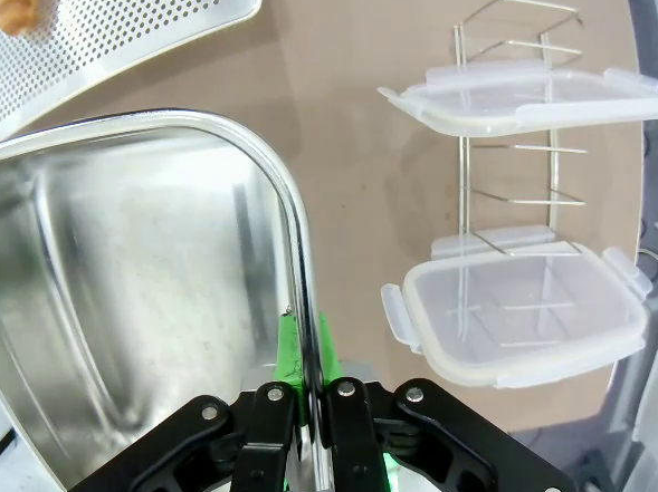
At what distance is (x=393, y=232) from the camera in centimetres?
37.5

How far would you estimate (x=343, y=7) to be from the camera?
1.068ft

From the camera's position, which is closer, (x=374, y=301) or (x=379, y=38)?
(x=379, y=38)

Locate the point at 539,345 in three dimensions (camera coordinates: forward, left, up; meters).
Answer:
(0.247, -0.144, -0.067)

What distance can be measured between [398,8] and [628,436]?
203.8cm

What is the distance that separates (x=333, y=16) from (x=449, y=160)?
16.9 centimetres

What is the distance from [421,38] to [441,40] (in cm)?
1.8

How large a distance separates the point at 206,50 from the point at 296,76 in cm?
9.3

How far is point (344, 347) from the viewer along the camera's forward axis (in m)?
0.409

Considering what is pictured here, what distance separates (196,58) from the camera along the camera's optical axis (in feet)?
1.140

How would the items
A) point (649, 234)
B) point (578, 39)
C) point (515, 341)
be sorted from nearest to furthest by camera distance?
point (515, 341) → point (578, 39) → point (649, 234)

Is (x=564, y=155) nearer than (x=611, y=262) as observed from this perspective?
No

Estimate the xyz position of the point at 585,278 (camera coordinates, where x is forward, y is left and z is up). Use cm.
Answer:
(31.1, -22.8, -2.8)

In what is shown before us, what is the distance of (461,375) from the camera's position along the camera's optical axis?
0.791ft

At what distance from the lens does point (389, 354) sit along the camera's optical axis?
16.04 inches

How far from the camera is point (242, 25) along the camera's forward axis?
1.105 ft

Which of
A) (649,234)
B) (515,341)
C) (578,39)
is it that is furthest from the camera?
(649,234)

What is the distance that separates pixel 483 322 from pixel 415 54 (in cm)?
23.6

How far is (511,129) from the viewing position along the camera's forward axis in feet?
0.651

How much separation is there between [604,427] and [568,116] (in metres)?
1.850

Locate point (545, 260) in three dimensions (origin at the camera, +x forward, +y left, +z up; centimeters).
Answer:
(35.6, -21.0, -1.3)

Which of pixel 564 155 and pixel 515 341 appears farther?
pixel 564 155

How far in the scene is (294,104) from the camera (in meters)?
0.353
